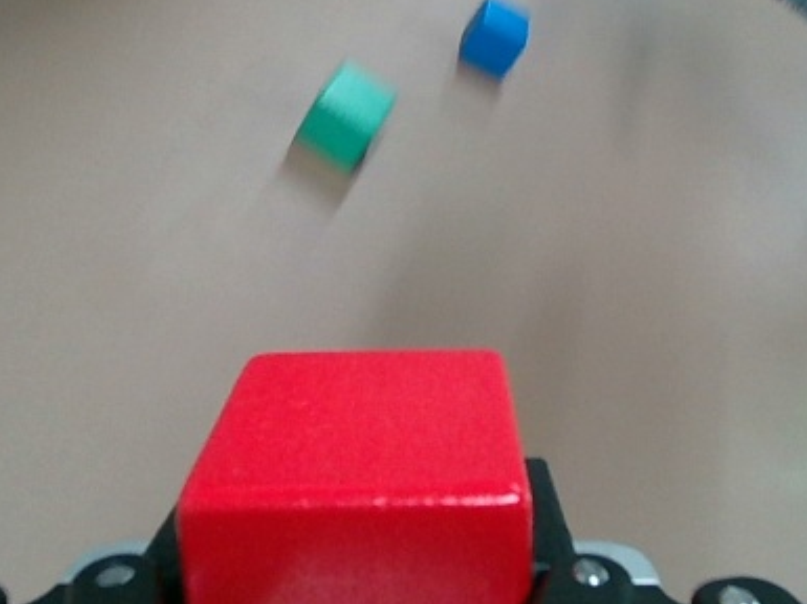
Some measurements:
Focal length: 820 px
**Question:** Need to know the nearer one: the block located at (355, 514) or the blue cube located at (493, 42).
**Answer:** block

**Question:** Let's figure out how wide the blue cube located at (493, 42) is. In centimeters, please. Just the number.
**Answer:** 5.5

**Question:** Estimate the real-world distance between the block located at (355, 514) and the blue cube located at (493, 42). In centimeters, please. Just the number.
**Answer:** 68.4

